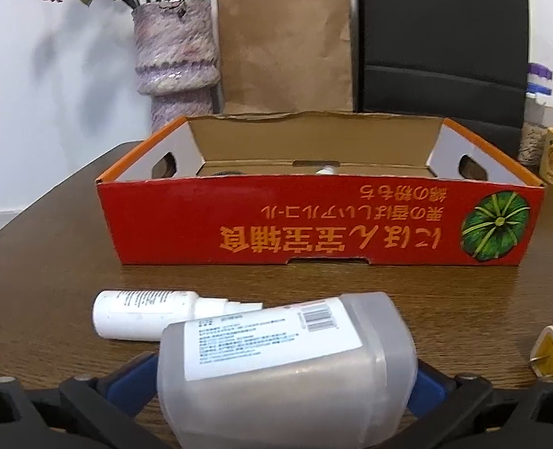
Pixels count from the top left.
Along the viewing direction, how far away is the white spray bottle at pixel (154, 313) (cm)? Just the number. 18.3
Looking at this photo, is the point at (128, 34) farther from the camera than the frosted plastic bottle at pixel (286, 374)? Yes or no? Yes.
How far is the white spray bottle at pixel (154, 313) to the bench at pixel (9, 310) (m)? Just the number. 0.147
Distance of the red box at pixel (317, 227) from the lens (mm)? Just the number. 242
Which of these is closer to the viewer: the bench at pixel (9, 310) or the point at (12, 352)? point at (12, 352)
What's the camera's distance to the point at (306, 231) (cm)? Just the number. 24.4
